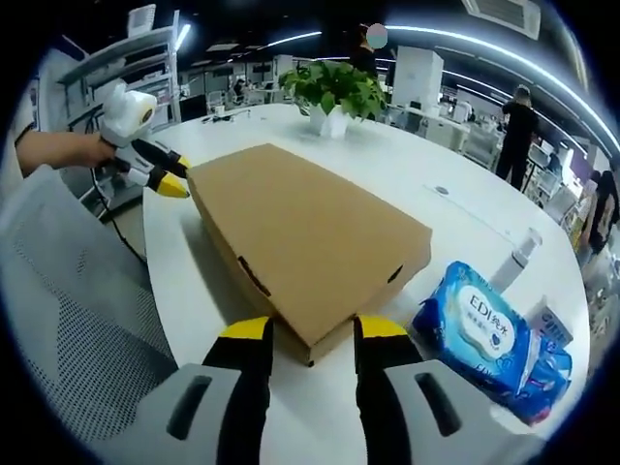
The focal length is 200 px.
In this image, the depth of the surface at (180, 228) is roughly 29.3 centimetres.
Taking depth into account, the surface at (325, 388) and the surface at (191, 312) are 16.3 centimetres apart.
Checking the surface at (170, 322) against the surface at (325, 388), the one with less depth is the surface at (325, 388).
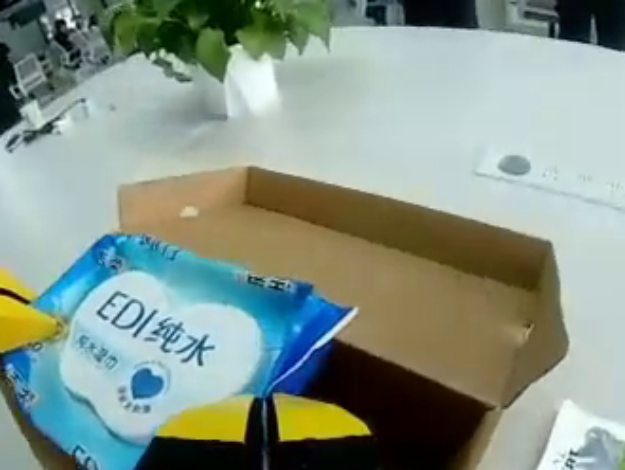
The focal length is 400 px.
In this image, the depth of the surface at (561, 343) is roughly 13.5 centimetres.
Taking depth into account, the surface at (245, 370) and the surface at (122, 323) are 6.6 centimetres apart.
Checking the surface at (305, 69) against the surface at (245, 370), the one with less depth is the surface at (245, 370).
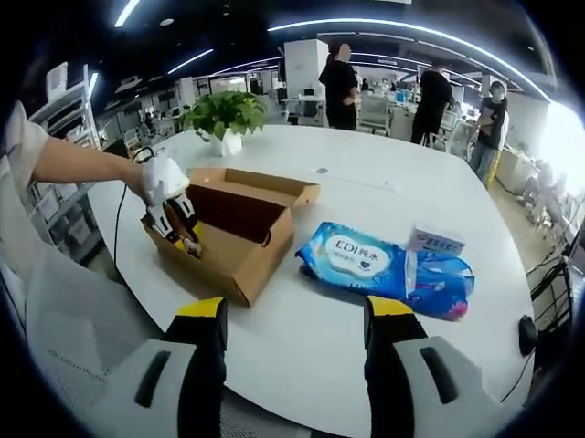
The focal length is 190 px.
In this image, the depth of the surface at (209, 117) is roughly 62.9 centimetres.
Taking depth into account, the surface at (209, 117) and the surface at (321, 229) are 62.5 centimetres apart.
Checking the surface at (321, 229) against the surface at (167, 121), the one with less depth is the surface at (321, 229).
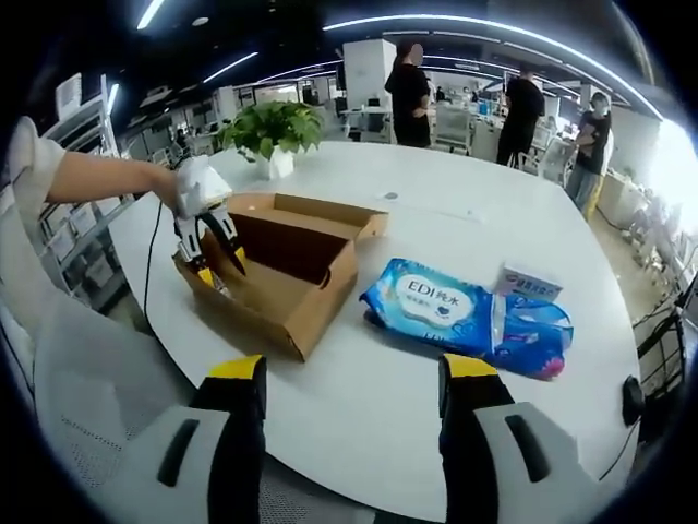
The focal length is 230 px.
In this image, the depth of the surface at (261, 366) is roughly 9.6 centimetres.
Taking depth into account, the surface at (375, 371) and the surface at (531, 370) are 21.4 centimetres apart.
Checking the surface at (498, 280) against the surface at (230, 98), the one with less depth is the surface at (498, 280).
